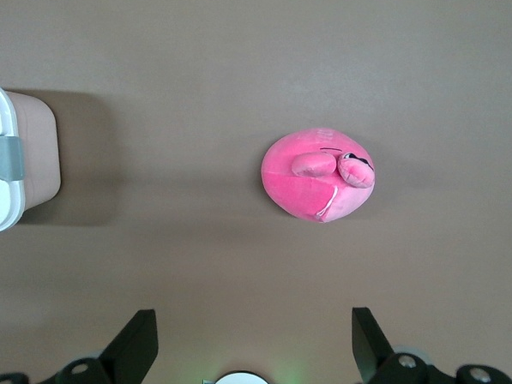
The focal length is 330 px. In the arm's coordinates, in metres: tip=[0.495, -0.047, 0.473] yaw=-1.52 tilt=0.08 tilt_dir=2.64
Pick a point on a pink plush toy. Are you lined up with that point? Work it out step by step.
Pink plush toy: at (317, 171)
Spot straight below the gripper: (277, 188)
Error right in the image ≈ 0.057 m
Error up in the image ≈ 0.036 m
Image right, in the arm's axes = (cos(yaw), sin(yaw)) = (cos(-1.52), sin(-1.52)) = (0.051, -0.999)
Image up, in the arm's axes = (-sin(yaw), cos(yaw)) = (0.999, 0.051)
Move = error right × image right + error up × image up = 0.057 × (0.051, -0.999) + 0.036 × (0.999, 0.051) = (0.039, -0.055) m
New position = tip + move = (0.495, -0.047) + (0.039, -0.055) = (0.534, -0.102) m
Distance to move = √(0.039² + (-0.055)²) = 0.067 m
Lined up (within 0.02 m)? 0.067 ≥ 0.02, so no
